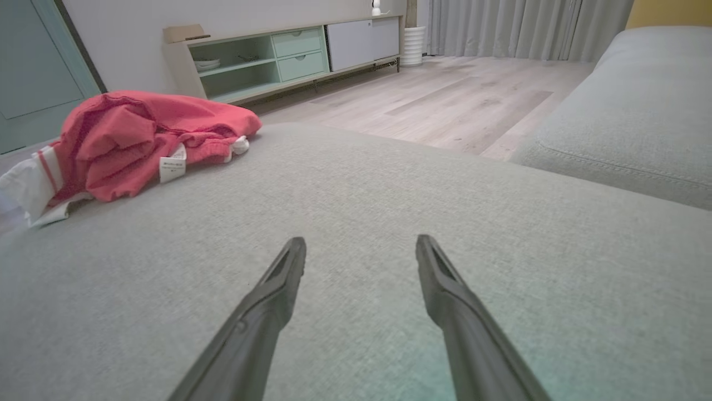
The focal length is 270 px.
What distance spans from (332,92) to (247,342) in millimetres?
2501

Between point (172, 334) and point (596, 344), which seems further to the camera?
point (172, 334)

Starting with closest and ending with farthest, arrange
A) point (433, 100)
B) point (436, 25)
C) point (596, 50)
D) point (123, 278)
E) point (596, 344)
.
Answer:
1. point (596, 344)
2. point (123, 278)
3. point (433, 100)
4. point (596, 50)
5. point (436, 25)

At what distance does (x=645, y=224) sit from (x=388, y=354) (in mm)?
200

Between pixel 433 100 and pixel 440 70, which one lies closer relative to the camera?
pixel 433 100

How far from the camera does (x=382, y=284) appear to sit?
0.507 ft

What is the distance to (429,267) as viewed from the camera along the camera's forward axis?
90mm

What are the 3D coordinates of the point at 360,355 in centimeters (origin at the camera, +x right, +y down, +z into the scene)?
(0.2, 6.0, 12.5)

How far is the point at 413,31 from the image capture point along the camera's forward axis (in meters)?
2.71

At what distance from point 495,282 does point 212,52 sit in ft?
7.19

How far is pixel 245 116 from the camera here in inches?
15.12

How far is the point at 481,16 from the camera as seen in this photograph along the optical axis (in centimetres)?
289.9

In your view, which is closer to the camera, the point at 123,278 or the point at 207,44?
the point at 123,278

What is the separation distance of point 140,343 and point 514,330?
19.5cm

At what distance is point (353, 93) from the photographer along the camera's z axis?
219.2cm

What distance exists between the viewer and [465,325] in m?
0.07

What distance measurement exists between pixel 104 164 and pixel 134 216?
0.09 m

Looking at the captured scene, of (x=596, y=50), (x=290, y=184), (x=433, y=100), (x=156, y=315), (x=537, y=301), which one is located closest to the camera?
(x=537, y=301)

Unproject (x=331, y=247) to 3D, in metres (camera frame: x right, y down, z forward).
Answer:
(-0.017, 0.017, 0.185)

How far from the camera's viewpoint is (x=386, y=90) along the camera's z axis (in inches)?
85.95

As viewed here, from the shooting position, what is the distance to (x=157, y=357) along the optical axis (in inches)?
5.54

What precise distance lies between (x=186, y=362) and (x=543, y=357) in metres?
0.17

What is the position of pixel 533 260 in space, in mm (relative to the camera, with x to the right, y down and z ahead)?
(102, 22, 157)
